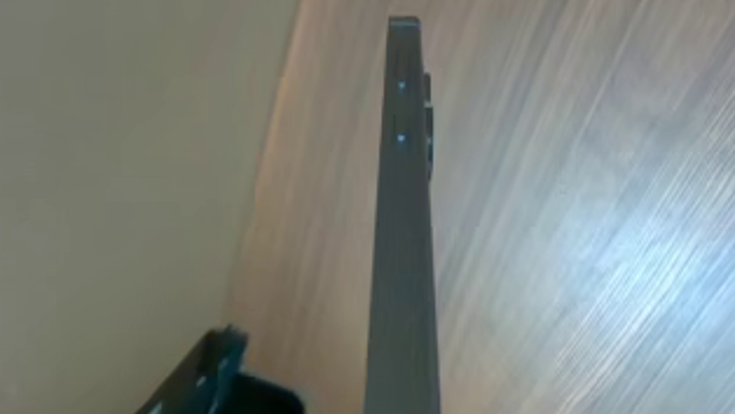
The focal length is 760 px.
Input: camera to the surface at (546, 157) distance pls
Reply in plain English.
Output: The surface at (546, 157) appears at a camera distance of 49.4 cm.
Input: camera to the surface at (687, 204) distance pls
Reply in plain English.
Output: The surface at (687, 204) appears at a camera distance of 42.7 cm.
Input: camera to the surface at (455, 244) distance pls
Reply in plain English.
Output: The surface at (455, 244) appears at a camera distance of 57.8 cm.
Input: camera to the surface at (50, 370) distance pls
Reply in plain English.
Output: The surface at (50, 370) appears at a camera distance of 75.6 cm.
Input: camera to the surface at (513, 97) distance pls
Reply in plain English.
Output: The surface at (513, 97) appears at a camera distance of 50.2 cm.
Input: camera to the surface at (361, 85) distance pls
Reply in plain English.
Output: The surface at (361, 85) appears at a camera distance of 61.5 cm.
